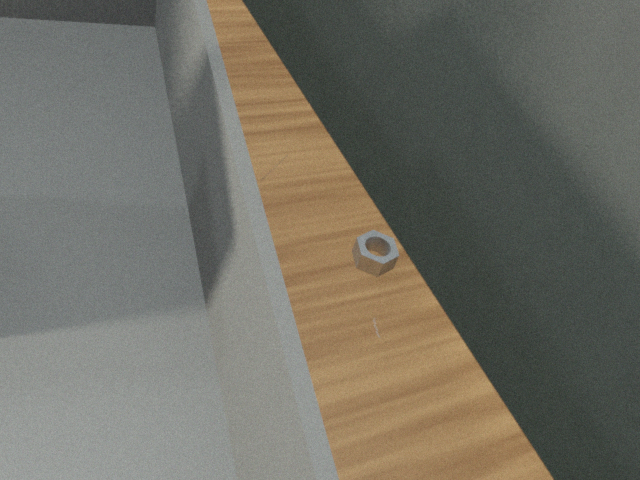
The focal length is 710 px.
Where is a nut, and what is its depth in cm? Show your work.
Position in the image: (378, 246)
Edges: (354, 244), (395, 262)
Apparent size = √((395 − 354)² + (262 − 244)²) = 45 px
True size ≈ 1.8 cm
Distance = focal length × true size / apparent size = 710 × 1.8 / 45 = 28.4 cm
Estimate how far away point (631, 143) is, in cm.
39.8
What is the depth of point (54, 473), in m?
0.20
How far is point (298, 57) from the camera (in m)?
0.75
